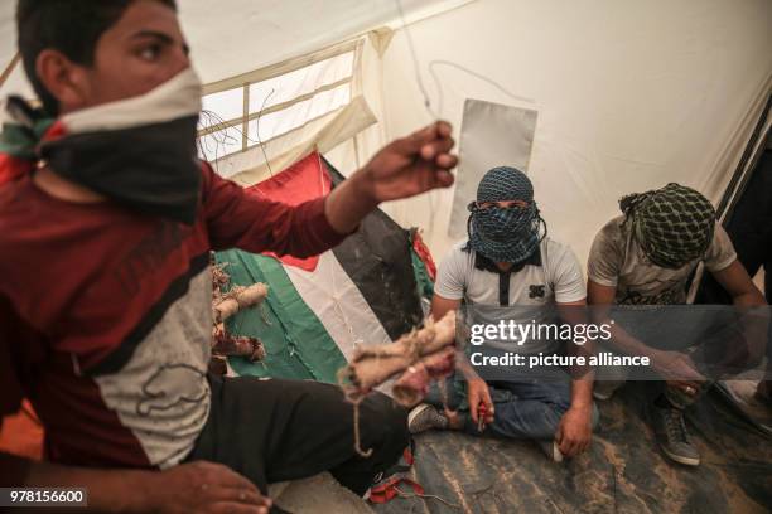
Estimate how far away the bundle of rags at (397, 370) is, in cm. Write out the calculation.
Opposite edges: (456, 315), (352, 433)
True size ≈ 35.3 cm
Apparent size = √((456 - 352)² + (433 - 315)²) = 157 px
Focal length ≈ 470 px
Distance from the camera = focal length × true size / apparent size = 470 × 35.3 / 157 = 105.7 cm
